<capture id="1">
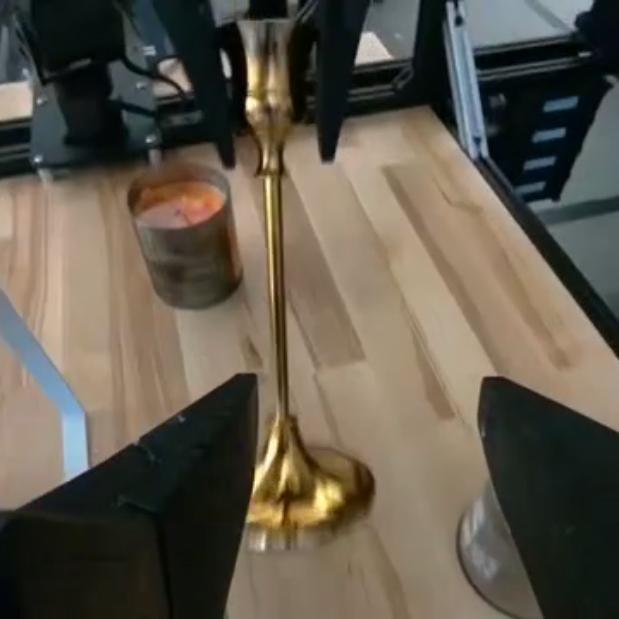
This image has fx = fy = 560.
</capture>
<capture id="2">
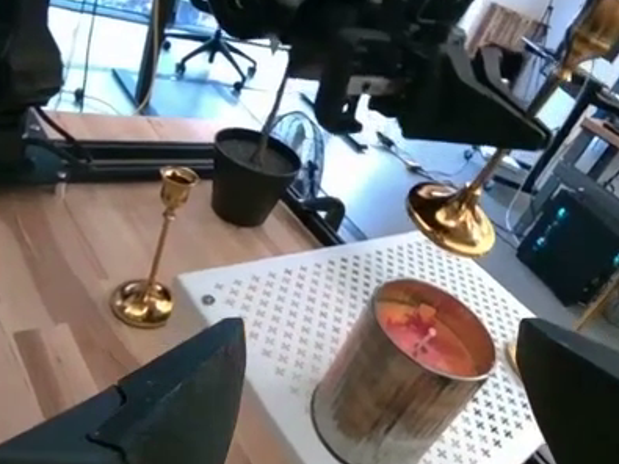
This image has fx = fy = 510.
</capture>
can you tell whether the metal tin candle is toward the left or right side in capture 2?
right

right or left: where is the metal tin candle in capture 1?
left

